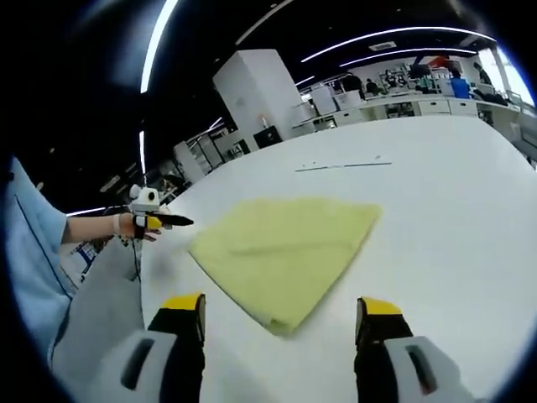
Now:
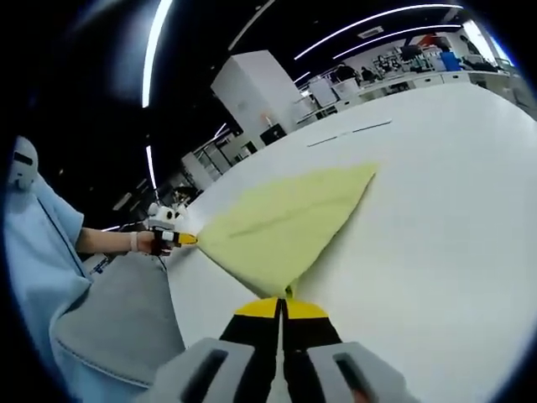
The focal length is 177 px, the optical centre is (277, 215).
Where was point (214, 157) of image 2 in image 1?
[206, 148]
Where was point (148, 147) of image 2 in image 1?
[142, 132]
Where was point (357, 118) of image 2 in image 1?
[355, 144]
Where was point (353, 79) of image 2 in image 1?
[357, 91]
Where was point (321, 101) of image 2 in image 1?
[321, 109]
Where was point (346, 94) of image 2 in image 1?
[347, 105]
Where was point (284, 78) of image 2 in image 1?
[287, 79]
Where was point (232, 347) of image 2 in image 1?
on the gripper
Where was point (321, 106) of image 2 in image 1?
[320, 114]
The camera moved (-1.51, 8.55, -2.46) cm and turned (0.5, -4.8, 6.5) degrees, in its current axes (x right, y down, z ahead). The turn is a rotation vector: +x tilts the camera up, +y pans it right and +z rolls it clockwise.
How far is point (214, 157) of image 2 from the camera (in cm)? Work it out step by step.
Match in image 1: (206, 148)
Lens distortion: too large to triangulate
Estimated depth ~ 609.9 cm
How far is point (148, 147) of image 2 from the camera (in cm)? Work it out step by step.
Match in image 1: (142, 132)
Lens distortion: too large to triangulate
Estimated depth ~ 337.7 cm
